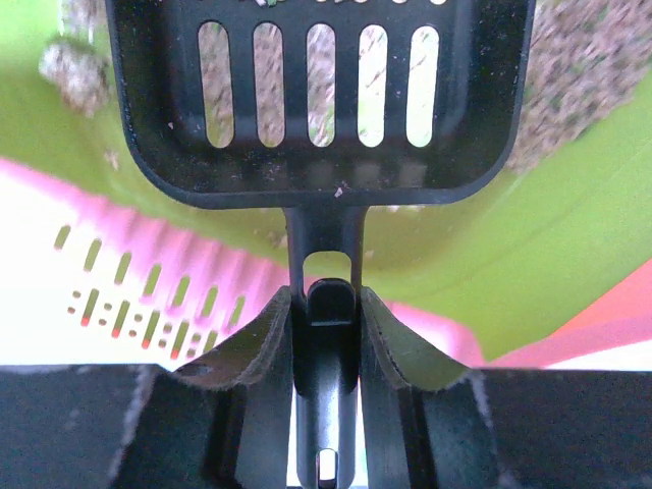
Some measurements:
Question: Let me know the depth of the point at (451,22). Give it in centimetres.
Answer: 12.2 centimetres.

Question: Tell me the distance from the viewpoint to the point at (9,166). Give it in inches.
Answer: 5.8 inches.

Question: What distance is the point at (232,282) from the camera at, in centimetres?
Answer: 16.7 centimetres.

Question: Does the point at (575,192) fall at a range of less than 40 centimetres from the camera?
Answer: Yes.

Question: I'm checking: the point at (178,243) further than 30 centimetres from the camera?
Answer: No.

